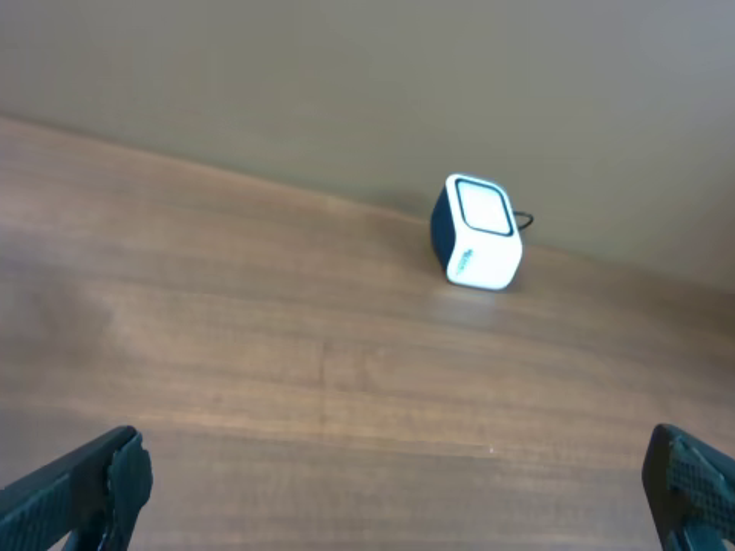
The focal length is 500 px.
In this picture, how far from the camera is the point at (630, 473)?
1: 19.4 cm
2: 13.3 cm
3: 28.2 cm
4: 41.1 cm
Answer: 4: 41.1 cm
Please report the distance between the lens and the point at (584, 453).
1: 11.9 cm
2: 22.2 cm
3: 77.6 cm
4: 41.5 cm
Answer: 4: 41.5 cm
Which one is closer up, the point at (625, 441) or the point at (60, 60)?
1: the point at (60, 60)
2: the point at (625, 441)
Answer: 2: the point at (625, 441)
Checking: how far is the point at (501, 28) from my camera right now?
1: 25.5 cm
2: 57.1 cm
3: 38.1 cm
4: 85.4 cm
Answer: 2: 57.1 cm
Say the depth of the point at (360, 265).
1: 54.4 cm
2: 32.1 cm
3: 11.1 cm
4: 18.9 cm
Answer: 1: 54.4 cm
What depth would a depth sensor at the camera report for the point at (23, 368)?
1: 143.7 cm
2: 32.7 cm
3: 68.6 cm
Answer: 2: 32.7 cm
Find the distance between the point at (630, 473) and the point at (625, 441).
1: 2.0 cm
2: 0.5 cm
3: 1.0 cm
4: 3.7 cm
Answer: 4: 3.7 cm
